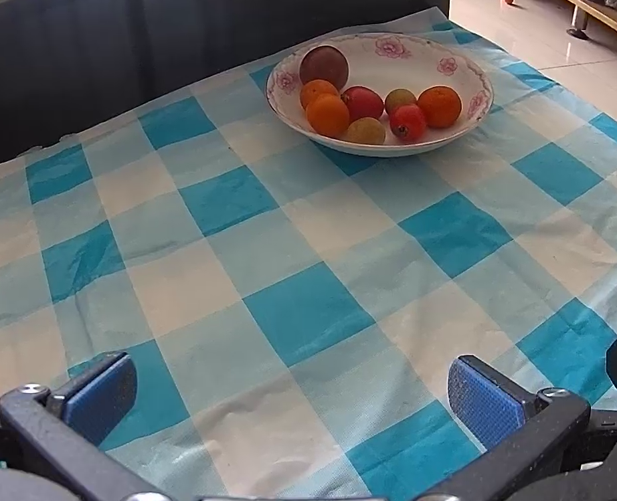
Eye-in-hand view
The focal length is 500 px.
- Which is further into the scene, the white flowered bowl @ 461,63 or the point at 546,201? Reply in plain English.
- Between the white flowered bowl @ 461,63 and the point at 546,201, the object deeper in the scene is the white flowered bowl @ 461,63.
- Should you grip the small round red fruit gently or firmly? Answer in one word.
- Gently
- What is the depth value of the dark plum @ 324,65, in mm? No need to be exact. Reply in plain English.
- The dark plum @ 324,65 lies at roughly 390 mm from the camera.
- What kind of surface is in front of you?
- It's a table covered with a checked cloth in blue and white.
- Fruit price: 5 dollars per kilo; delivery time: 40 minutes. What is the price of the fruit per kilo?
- The fruit costs 5 dollars per kilo.
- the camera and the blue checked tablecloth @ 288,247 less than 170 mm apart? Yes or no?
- No.
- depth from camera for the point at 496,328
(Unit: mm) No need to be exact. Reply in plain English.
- The range from the camera to the point at 496,328 is 262 mm.
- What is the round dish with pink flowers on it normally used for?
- Serving or holding food
